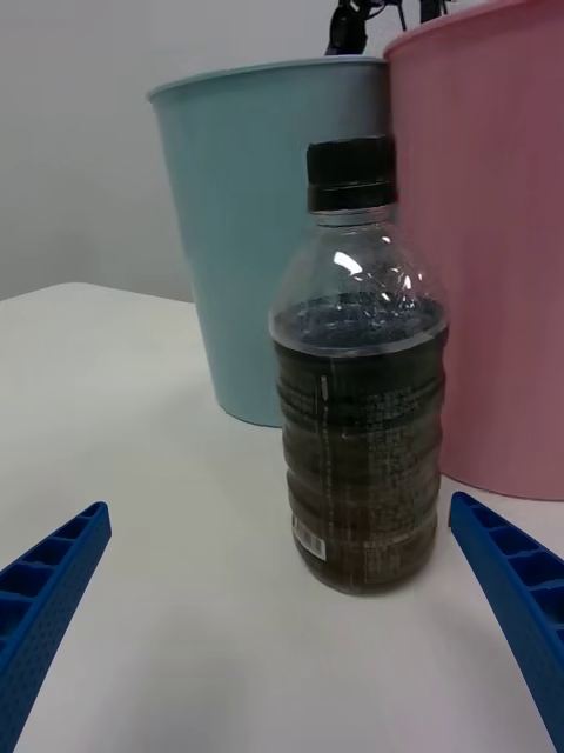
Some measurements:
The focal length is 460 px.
Input: Between the pink round bin near <478, 121> and the light blue bin near <235, 162>, what's the distance? Tell me briefly.
Output: About 12.7 cm apart.
Input: What would you say the width of the bottle is? Tell me briefly.
Output: Maybe 5.9 cm.
Input: Of the bottle and the light blue bin near <235, 162>, which one is farther from the camera? Tell me briefly.
Output: My answer is the light blue bin.
